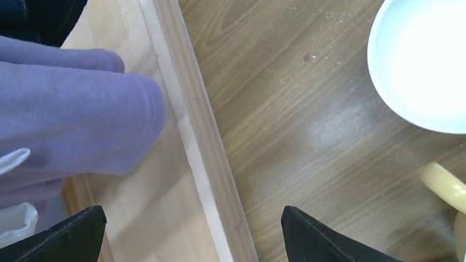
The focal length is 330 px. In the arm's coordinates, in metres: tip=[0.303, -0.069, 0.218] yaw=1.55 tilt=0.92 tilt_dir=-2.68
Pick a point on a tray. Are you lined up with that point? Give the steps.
Tray: at (204, 176)
Spot straight below the gripper: (308, 172)
Gap right in the picture ≈ -0.086 m
Gap up in the picture ≈ -0.004 m
Picture right, in the arm's axes = (cos(yaw), sin(yaw)) = (cos(1.55), sin(1.55)) = (0.021, 1.000)
Picture up, in the arm's axes = (-sin(yaw), cos(yaw)) = (-1.000, 0.021)
Move = gap right · picture right + gap up · picture up = -0.086 · (0.021, 1.000) + (-0.004) · (-1.000, 0.021) = (0.002, -0.086) m
Target = tip + move = (0.303, -0.069) + (0.002, -0.086) = (0.305, -0.155) m
Distance to move = √(0.002² + (-0.086)²) = 0.086 m
Lined up (within 0.02 m)? 0.086 ≥ 0.02, so no
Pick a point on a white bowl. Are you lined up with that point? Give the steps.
White bowl: at (432, 48)
Spot straight below the gripper: (308, 172)
Gap right in the picture ≈ 0.096 m
Gap up in the picture ≈ 0.101 m
Picture right, in the arm's axes = (cos(yaw), sin(yaw)) = (cos(1.55), sin(1.55)) = (0.021, 1.000)
Picture up, in the arm's axes = (-sin(yaw), cos(yaw)) = (-1.000, 0.021)
Move = gap right · picture right + gap up · picture up = 0.096 · (0.021, 1.000) + 0.101 · (-1.000, 0.021) = (-0.099, 0.098) m
Target = tip + move = (0.303, -0.069) + (-0.099, 0.098) = (0.204, 0.029) m
Distance to move = √((-0.099)² + 0.098²) = 0.139 m
Lined up (within 0.02 m)? 0.139 ≥ 0.02, so no
